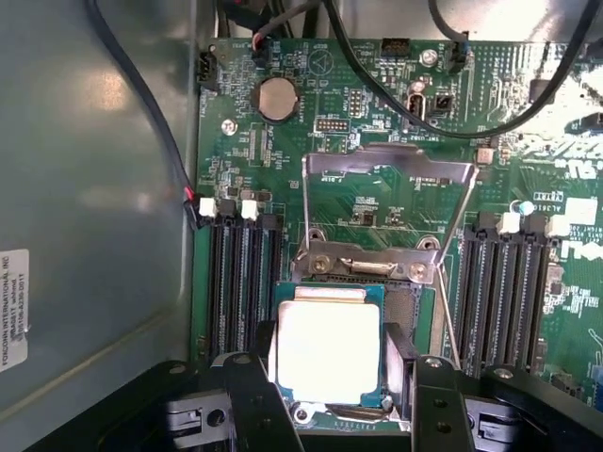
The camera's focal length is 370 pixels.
### How far away does the point at [251, 366] sit from the point where this was shot? In centimetres, please. Roughly is fine.
The range from the camera to the point at [251, 366] is 11 cm.

### From where this photo was taken, how far away is the point at [541, 174]? In centimetres, please. Roughly is fine.
From the look of it, the point at [541, 174] is 17 cm from the camera.

### How far does the camera sit from the point at [77, 383]? In centimetres, please. Roughly is fine.
Along the camera's viewing axis, the point at [77, 383] is 12 cm out.

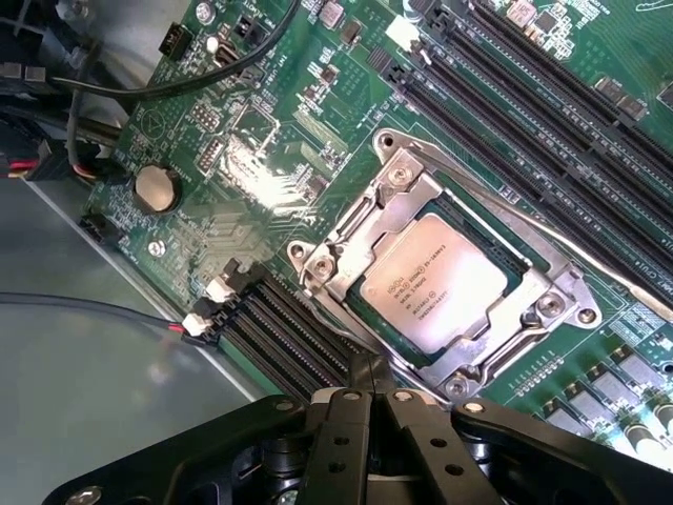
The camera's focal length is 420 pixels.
### How far away does the point at [219, 354] sit from the point where this was shot? In centimetres, please. Roughly is fine.
The range from the camera to the point at [219, 354] is 19 cm.

### From where this photo was taken, how far away is the point at [409, 386]? In centimetres, please. Roughly is fine.
From the look of it, the point at [409, 386] is 17 cm from the camera.

### How far does the camera sit from the point at [180, 347]? In centimetres, please. Roughly is fine.
Along the camera's viewing axis, the point at [180, 347] is 18 cm out.

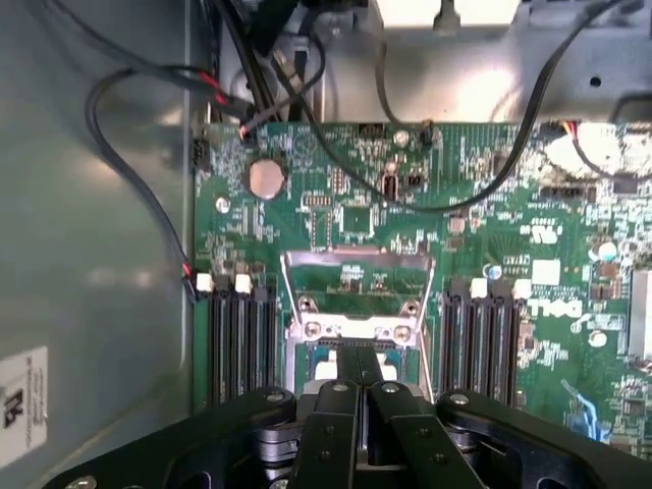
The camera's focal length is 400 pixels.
### How far away does the point at [236, 84] sit from the point where this was shot? In centimetres, please. Roughly is fine.
The range from the camera to the point at [236, 84] is 23 cm.

### From where this photo was taken, how far away is the point at [187, 329]? In centimetres, please. Roughly is fine.
From the look of it, the point at [187, 329] is 22 cm from the camera.

### How far does the camera sit from the point at [580, 207]? In centimetres, please. Roughly is fine.
Along the camera's viewing axis, the point at [580, 207] is 20 cm out.

